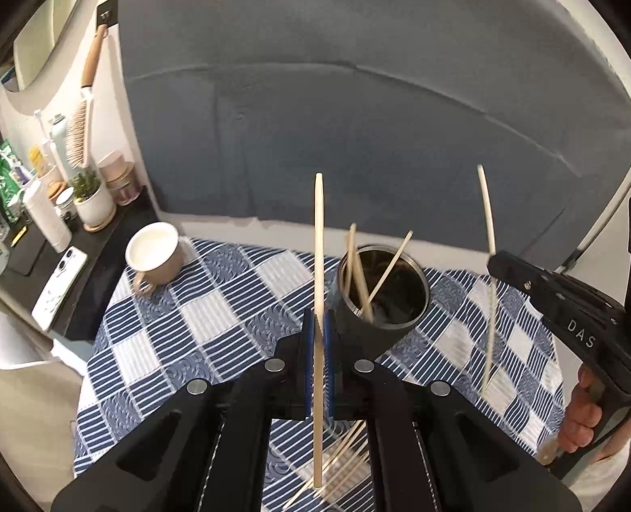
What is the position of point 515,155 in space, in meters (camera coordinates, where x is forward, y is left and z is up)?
(0.304, -0.353, 0.179)

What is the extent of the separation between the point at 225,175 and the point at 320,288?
1.179 feet

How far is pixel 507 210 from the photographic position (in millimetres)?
403

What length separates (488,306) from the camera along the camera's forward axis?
427 mm

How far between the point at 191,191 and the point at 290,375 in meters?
0.465

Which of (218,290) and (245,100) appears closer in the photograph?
(245,100)

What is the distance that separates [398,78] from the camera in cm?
25.6

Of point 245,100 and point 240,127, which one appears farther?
point 240,127

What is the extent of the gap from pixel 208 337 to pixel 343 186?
0.330 m

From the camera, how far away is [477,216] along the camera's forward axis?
1.419 ft

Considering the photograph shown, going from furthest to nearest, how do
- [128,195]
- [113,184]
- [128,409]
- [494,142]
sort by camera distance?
[128,195] → [113,184] → [494,142] → [128,409]

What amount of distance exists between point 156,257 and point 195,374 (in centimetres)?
18.9

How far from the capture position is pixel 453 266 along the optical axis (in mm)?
492

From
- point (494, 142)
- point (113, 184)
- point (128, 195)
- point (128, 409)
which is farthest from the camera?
point (128, 195)

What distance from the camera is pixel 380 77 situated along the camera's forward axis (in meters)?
0.259

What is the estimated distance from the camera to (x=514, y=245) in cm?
48.3

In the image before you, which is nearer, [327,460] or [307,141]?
[327,460]

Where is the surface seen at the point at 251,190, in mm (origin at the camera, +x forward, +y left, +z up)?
(433, 117, 120)

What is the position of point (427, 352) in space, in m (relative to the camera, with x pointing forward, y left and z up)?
(0.364, -0.187, -0.161)

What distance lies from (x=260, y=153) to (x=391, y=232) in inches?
11.74

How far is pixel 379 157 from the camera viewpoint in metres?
0.362

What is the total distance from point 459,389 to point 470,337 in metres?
0.108

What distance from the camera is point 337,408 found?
6.5 cm
